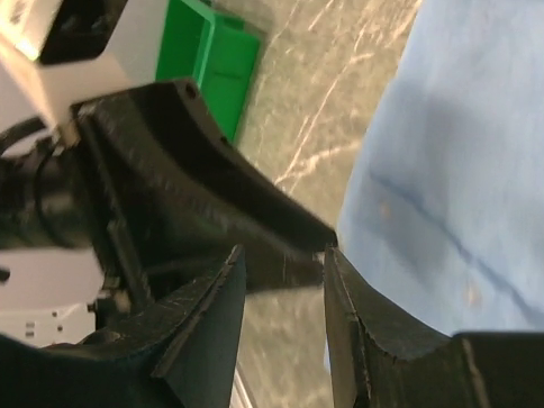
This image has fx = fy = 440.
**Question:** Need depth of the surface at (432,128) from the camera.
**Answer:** The surface at (432,128) sits 10.2 inches from the camera.

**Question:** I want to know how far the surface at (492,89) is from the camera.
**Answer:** The surface at (492,89) has a depth from the camera of 8.8 inches.

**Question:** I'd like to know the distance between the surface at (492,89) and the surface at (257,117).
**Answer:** Straight-line distance, the surface at (492,89) to the surface at (257,117): 12.4 inches.

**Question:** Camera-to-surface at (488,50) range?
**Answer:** The distance from the camera to the surface at (488,50) is 9.0 inches.

